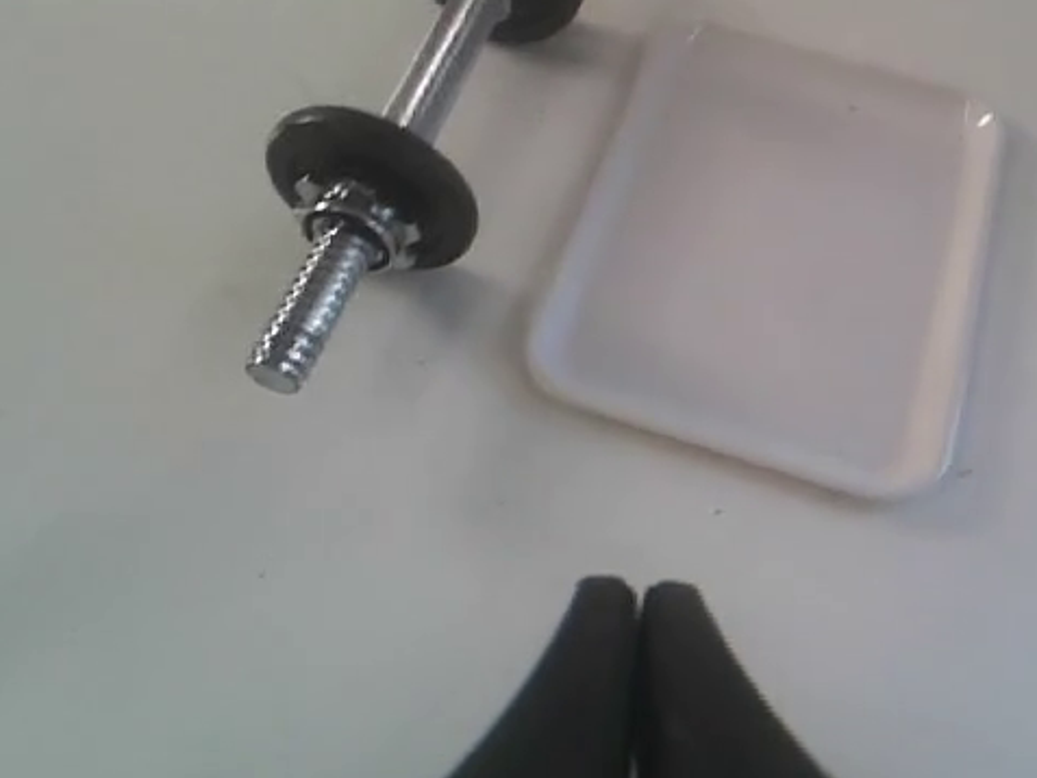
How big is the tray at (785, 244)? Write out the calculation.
True size ~ 20.3 cm
Opposite edges: (588, 201), (976, 315)
Apparent size = sqrt((976 - 588)**2 + (315 - 201)**2) = 404 px
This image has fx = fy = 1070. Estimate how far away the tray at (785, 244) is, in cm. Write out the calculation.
Depth = focal length * true size / apparent size = 1070 * 20.3 / 404 = 53.8 cm
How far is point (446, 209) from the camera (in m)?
0.445
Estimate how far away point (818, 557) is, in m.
0.461
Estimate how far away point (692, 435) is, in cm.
48.6
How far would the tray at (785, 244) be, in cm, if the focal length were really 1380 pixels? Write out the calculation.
Depth = focal length * true size / apparent size = 1380 * 20.3 / 404 = 69.3 cm
